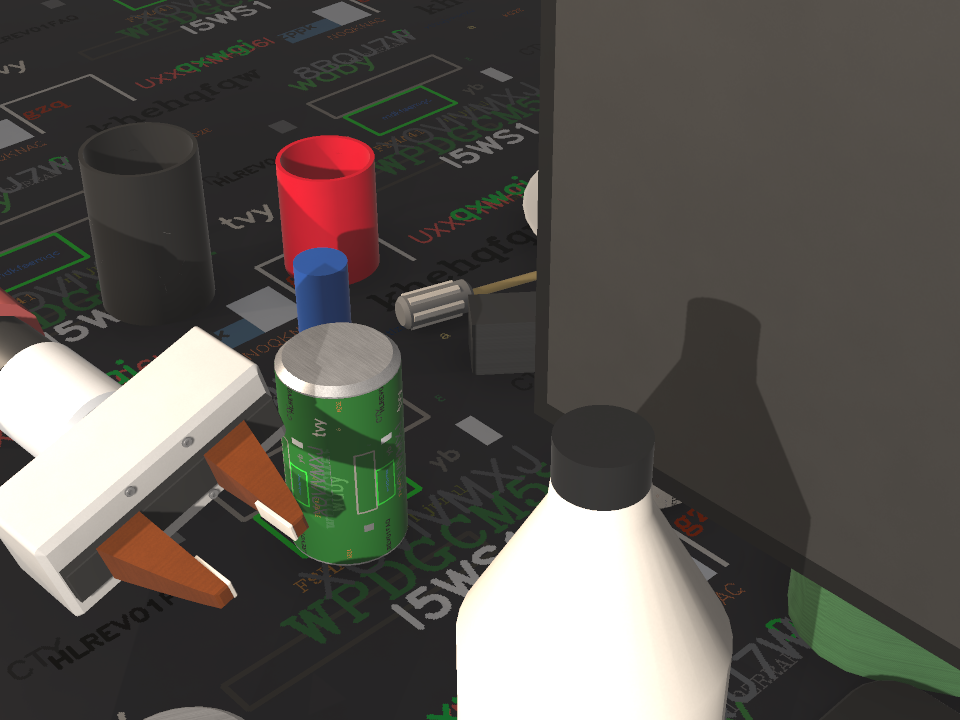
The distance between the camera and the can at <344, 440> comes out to 819 mm.
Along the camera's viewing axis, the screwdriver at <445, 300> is 1058 mm out.
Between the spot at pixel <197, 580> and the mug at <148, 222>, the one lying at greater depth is the mug at <148, 222>.
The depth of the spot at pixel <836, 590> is 669 mm.
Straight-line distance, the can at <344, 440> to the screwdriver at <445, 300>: 256 mm.
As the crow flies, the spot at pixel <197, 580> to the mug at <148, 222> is 399 mm.
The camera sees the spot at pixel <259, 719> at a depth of 784 mm.
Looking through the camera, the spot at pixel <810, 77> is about 569 mm away.
